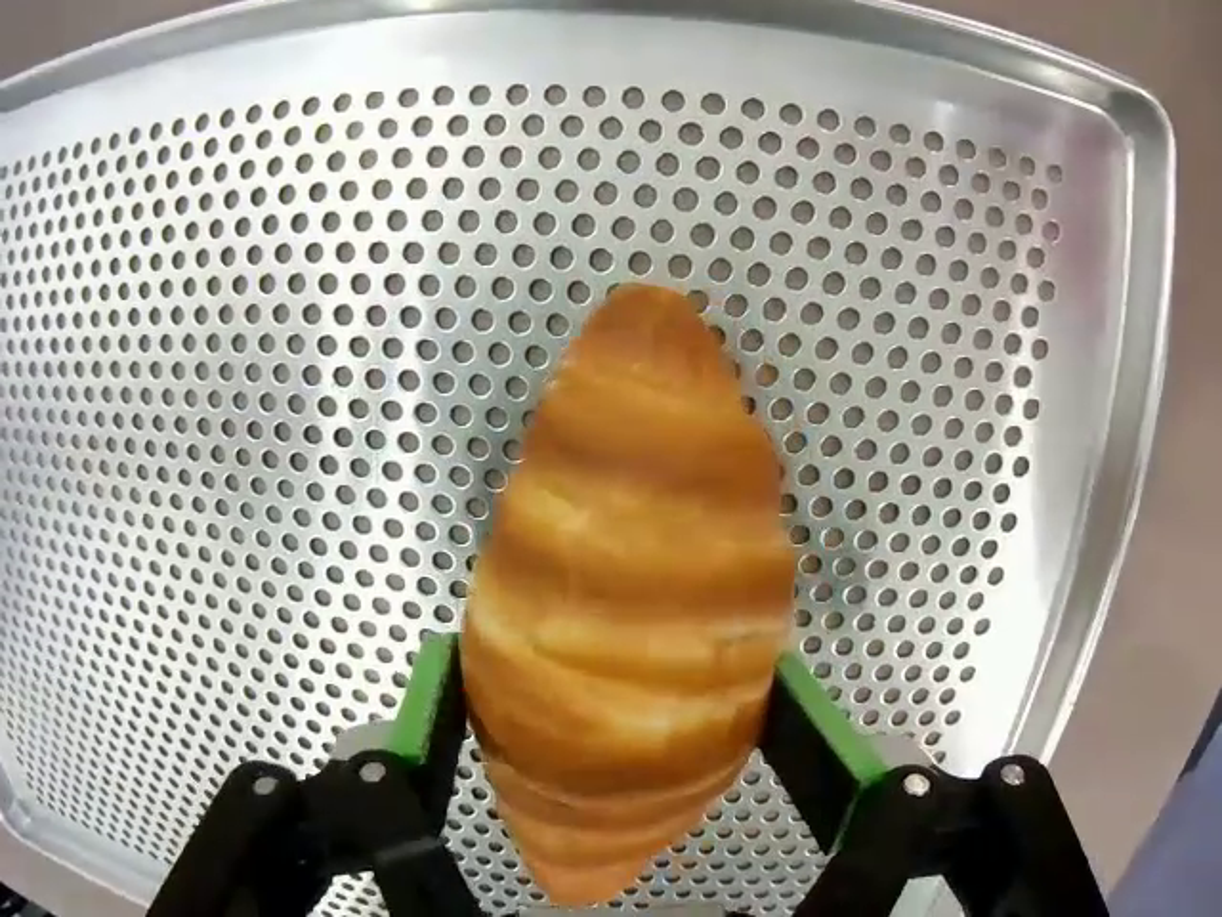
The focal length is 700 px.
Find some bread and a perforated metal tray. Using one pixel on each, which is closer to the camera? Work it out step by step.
Bread: pixel (625, 631), depth ~ 10.5 cm
Perforated metal tray: pixel (312, 237), depth ~ 14.2 cm
Comparison: 10.5 < 14.2
Closer to the camera: bread
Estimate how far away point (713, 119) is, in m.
0.13
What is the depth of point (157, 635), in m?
0.17
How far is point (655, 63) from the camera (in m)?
0.13
